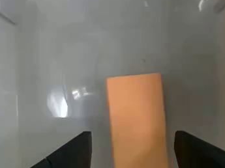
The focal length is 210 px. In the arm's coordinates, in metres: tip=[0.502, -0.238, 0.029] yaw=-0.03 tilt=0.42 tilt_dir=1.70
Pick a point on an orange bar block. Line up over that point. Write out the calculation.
Orange bar block: pixel (135, 129)
Where the gripper would land: (138, 142)
Gap right in the picture ≈ -0.001 m
Gap up in the picture ≈ 0.007 m
Picture right, in the arm's axes = (cos(yaw), sin(yaw)) = (cos(-0.03), sin(-0.03)) = (1.000, -0.030)
Picture up, in the arm's axes = (-sin(yaw), cos(yaw)) = (0.030, 1.000)
Move = gap right × picture right + gap up × picture up = -0.001 × (1.000, -0.030) + 0.007 × (0.030, 1.000) = (-0.001, 0.007) m
New position = tip + move = (0.502, -0.238) + (-0.001, 0.007) = (0.501, -0.231) m
Length of the move = √((-0.001)² + 0.007²) = 0.007 m
Lined up before the move (within 0.02 m)? 0.007 < 0.02, so yes
